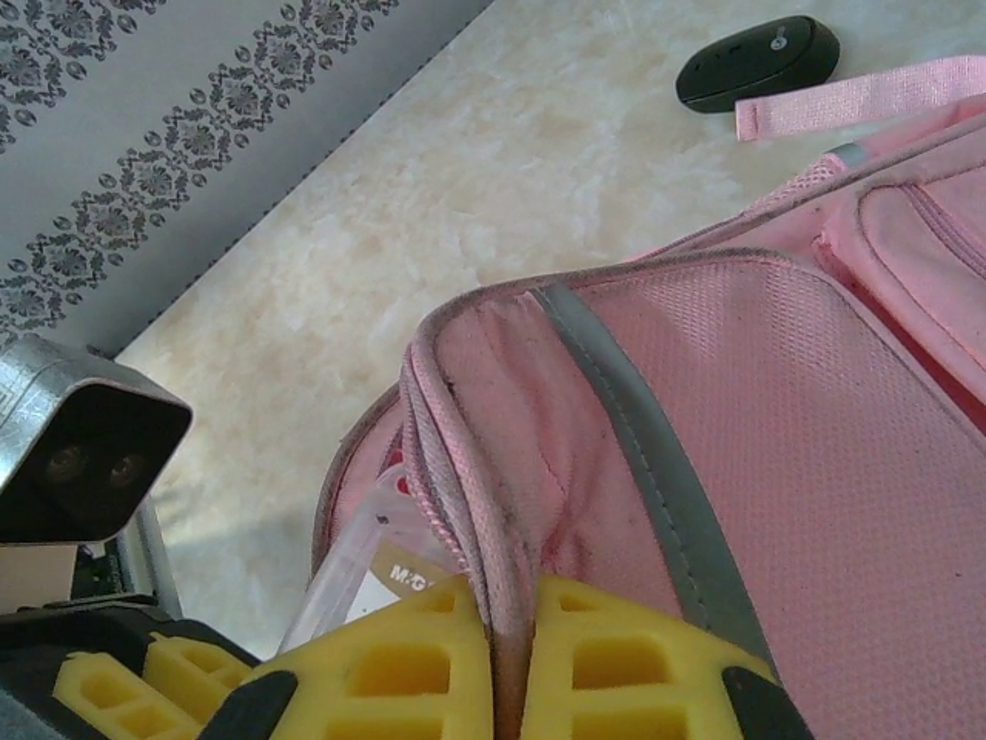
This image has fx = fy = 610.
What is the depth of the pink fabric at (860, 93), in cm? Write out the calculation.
Real span ≈ 2.5 cm
Edges: (857, 78), (866, 120)
Apparent span = √((866 − 857)² + (120 − 78)²) = 43 px
Depth = focal length × real span / apparent span = 610 × 2.5 / 43 = 35.5 cm
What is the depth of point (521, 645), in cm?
7.0
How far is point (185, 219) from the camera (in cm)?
63.1
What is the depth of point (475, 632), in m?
0.07
